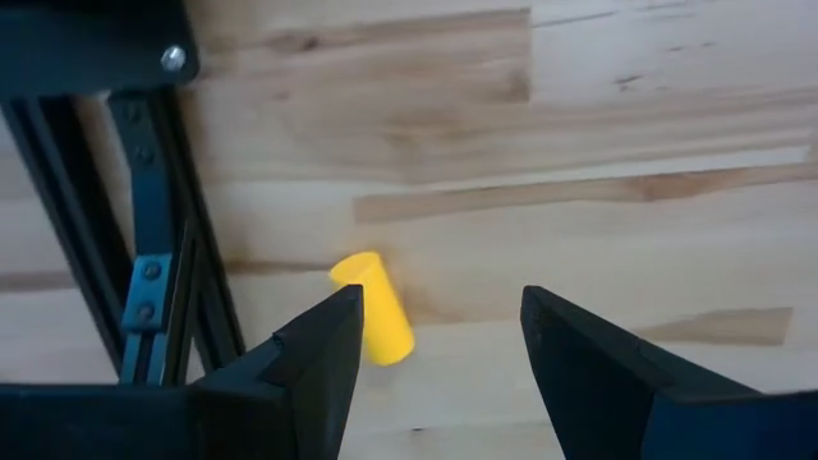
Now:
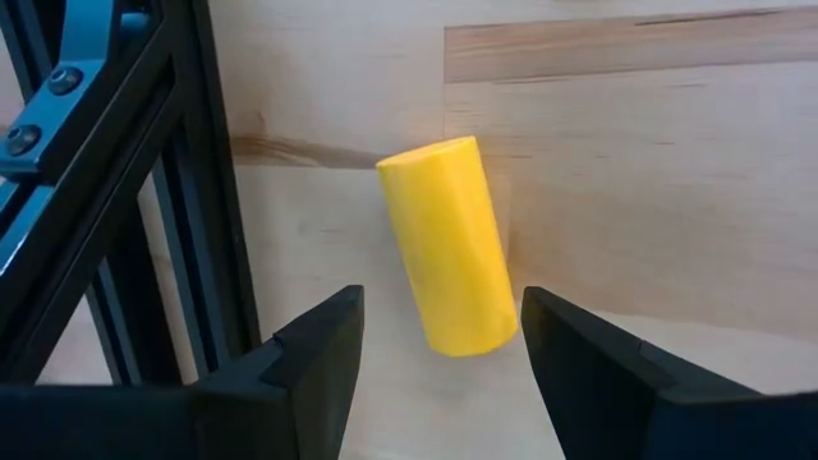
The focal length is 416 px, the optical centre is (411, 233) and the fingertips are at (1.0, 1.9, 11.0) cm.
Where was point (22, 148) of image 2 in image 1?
[146, 317]
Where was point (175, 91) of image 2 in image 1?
[197, 253]
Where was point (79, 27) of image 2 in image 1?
[148, 237]
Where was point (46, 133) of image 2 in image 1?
[156, 307]
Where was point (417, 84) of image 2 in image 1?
[339, 226]
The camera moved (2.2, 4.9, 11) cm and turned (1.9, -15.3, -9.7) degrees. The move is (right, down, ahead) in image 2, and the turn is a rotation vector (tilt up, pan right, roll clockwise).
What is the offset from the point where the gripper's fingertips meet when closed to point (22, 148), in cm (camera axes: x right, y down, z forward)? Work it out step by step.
Same point in image 1: (146, 317)
Lens distortion: small
Without the rotation = (146, 317) rotated by (-1.9, 15.3, 9.7) degrees = (271, 288)
Shift in x = 271 − 22 = 249 px
Pixels from centre = 271 − 411 = -140 px
Depth = (focal length × move right − pixels from centre × move ahead) / shift = (416 × 2.2 − (-140) × 11) / 249 = (915.2 − (-1540)) / 249 = 2455.2 / 249 = 9.9 cm
Right of the camera ≈ -9.4 cm
Down from the camera ≈ -2.0 cm
From the fingertips = (right, down, depth) − fingertips = (-9.4, -2.0, 9.9) − (1.0, 1.9, 11.0) = (-10.4, -3.9, -1.1) cm
Between the fingers? no
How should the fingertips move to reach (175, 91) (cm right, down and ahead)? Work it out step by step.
Same point in image 1: (197, 253)
Lens distortion: small
Without the rotation = (197, 253) rotated by (-1.9, 15.3, 9.7) degrees = (321, 240)
Shift in y = 240 − 91 = 149 px
Pixels from centre = 240 − 233 = 7 px
Depth = (focal length × move down − pixels from centre × move ahead) / shift = (416 × 4.9 − 7 × 11) / 149 = (2038.4 − 77) / 149 = 1961.4 / 149 = 13.2 cm
Right of the camera = (x − centre x) × depth / focal length = (175 − 411) × 13.2 / 416 = -7.5 cm
Down from the camera = (y − centre y) × depth / focal length = (91 − 233) × 13.2 / 416 = -4.5 cm
From the fingertips = (right, down, depth) − fingertips = (-7.5, -4.5, 13.2) − (1.0, 1.9, 11.0) = (-8.5, -6.4, 2.2) cm
Between the fingers? no
